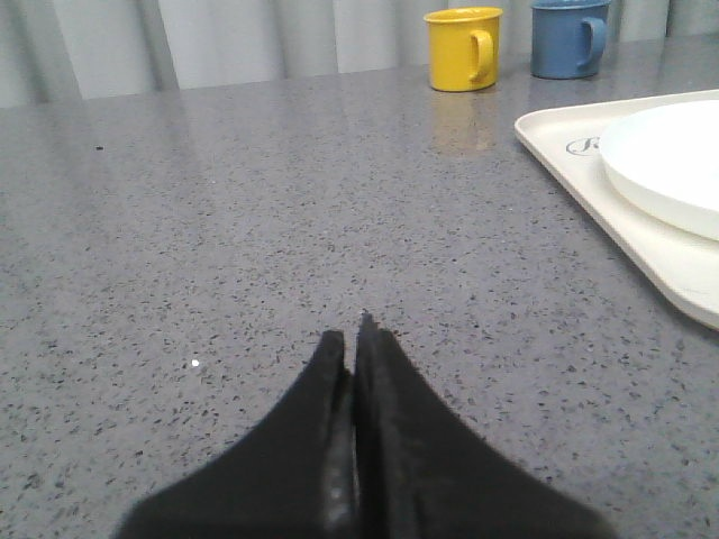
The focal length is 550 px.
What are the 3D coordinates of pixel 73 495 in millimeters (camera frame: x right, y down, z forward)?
(-88, 77, 171)

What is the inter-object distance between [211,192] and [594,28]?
14.87 inches

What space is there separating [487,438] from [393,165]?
0.814 feet

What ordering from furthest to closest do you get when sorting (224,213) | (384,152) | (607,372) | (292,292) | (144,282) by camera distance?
(384,152), (224,213), (144,282), (292,292), (607,372)

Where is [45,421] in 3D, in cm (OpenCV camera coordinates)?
(-11.4, 6.4, 20.1)

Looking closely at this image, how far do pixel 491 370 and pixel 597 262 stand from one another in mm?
92

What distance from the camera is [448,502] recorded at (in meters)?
0.060

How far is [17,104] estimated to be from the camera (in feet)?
2.207

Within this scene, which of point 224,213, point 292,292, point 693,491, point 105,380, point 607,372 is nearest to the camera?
point 693,491

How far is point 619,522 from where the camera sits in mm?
147

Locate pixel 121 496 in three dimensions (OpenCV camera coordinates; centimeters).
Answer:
(-7.3, 7.7, 16.9)

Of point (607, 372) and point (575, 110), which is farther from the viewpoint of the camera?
point (575, 110)

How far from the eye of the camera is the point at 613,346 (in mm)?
206

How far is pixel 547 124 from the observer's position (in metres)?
0.420

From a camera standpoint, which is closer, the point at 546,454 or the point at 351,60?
the point at 546,454

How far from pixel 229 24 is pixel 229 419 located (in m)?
0.563

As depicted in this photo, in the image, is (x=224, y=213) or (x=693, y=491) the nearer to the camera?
(x=693, y=491)

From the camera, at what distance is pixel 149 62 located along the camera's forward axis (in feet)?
2.213

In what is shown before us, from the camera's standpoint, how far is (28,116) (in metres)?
0.636

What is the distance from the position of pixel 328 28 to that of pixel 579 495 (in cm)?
61.3

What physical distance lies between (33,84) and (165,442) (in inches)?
25.43

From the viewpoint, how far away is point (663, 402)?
0.180m

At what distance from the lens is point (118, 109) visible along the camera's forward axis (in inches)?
24.58
